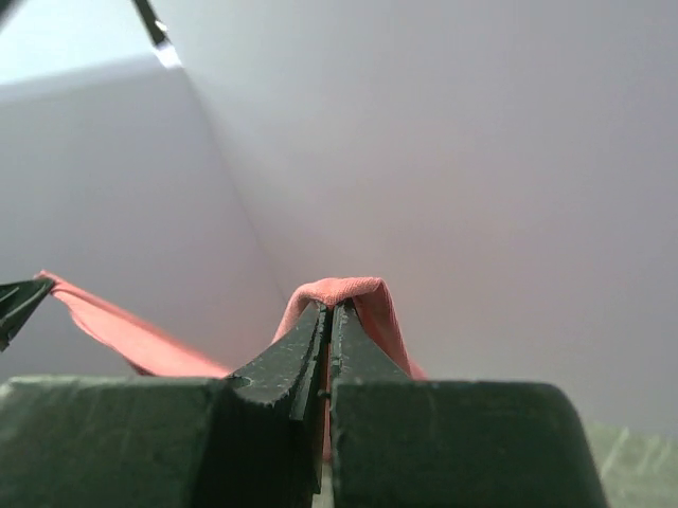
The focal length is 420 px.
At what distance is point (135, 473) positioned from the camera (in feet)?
0.096

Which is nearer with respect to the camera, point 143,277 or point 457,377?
point 143,277

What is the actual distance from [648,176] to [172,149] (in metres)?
0.893

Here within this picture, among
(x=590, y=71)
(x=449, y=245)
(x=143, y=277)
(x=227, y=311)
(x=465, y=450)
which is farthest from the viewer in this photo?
(x=227, y=311)

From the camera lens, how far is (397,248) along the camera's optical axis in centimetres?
86.8

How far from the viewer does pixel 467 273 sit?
80.0 cm

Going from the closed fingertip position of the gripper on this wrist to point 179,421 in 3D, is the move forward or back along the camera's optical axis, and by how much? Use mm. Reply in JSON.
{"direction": "back", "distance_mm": 118}

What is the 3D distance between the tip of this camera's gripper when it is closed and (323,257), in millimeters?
863

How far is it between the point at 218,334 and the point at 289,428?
41.66 inches

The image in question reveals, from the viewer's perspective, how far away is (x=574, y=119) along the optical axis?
0.569 m

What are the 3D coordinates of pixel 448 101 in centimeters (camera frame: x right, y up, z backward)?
(16.0, 23.9, -65.5)

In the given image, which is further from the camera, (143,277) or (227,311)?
(227,311)

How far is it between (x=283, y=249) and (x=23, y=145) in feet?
1.870

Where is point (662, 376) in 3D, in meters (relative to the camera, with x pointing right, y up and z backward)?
(0.522, -0.206, -0.682)

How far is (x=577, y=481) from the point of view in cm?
2.9

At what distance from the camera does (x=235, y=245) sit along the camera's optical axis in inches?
42.27

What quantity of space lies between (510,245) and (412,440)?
2.442 ft

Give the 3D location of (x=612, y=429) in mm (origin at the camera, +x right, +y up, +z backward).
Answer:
(490, -328, -760)

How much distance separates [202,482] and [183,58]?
1080 millimetres

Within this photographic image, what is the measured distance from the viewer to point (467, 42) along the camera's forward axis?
0.595 meters

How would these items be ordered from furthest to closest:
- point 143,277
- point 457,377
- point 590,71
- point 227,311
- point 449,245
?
point 227,311 > point 457,377 > point 143,277 > point 449,245 > point 590,71

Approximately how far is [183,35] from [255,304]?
667 millimetres

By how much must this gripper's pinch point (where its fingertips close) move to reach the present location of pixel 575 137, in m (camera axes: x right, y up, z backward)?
(0.326, 0.180, -0.430)

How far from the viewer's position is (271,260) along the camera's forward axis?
114.0cm

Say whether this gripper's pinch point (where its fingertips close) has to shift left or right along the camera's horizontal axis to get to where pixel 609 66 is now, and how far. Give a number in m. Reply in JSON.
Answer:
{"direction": "right", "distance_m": 0.335}

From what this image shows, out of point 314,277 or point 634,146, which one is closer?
point 634,146

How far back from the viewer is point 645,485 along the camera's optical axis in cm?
66.3
